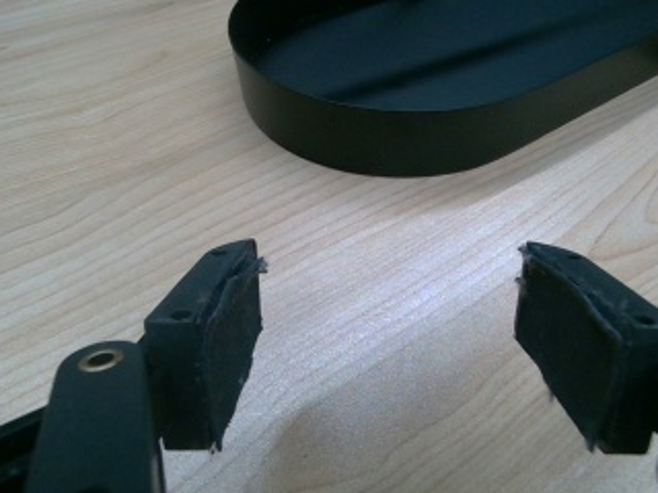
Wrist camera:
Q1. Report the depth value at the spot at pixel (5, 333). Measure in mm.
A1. 140 mm

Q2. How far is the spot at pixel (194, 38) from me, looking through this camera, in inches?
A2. 10.0 in

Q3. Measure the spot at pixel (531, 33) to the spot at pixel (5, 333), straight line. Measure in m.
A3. 0.276 m

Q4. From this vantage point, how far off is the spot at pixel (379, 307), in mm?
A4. 140 mm

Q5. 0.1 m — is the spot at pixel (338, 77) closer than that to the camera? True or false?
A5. False

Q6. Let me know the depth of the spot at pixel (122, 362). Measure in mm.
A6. 66 mm

